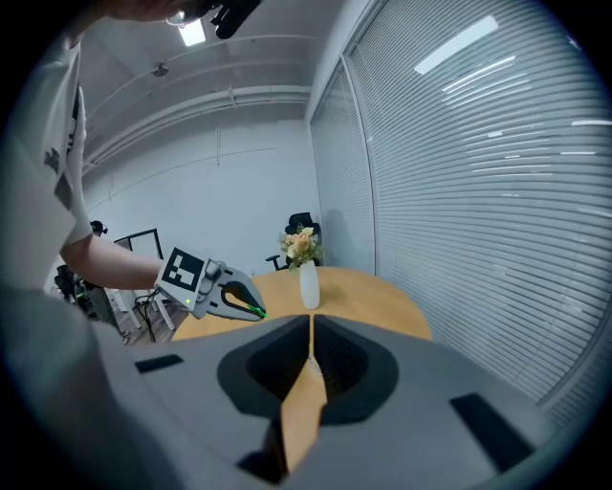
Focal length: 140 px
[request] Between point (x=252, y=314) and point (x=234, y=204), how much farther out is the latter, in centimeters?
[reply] 168.5 cm
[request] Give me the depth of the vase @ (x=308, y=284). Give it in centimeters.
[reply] 52.6 cm
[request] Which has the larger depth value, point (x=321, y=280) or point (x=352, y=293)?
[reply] point (x=321, y=280)
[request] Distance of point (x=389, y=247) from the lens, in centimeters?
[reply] 79.2 cm
